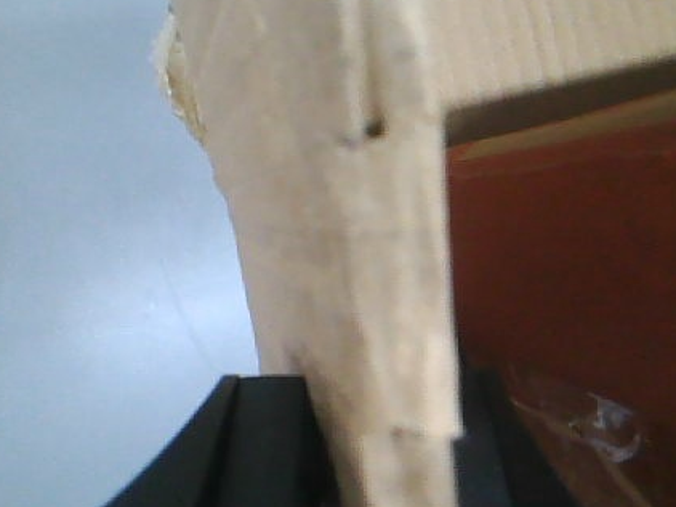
depth reading for pixel x=543, y=422 ... 25.8 cm
more distant: pixel x=548, y=278 or the cardboard box at x=333, y=251 ... pixel x=548, y=278
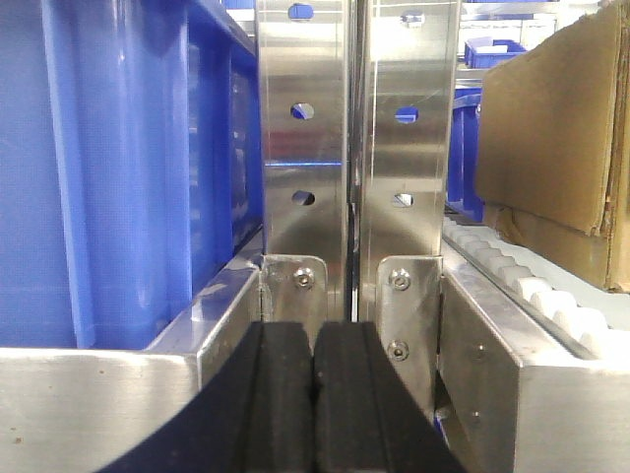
depth reading for pixel x=458, y=36 ... 25.7 cm
more distant: the box at x=551, y=138 or pixel x=556, y=453 ... the box at x=551, y=138
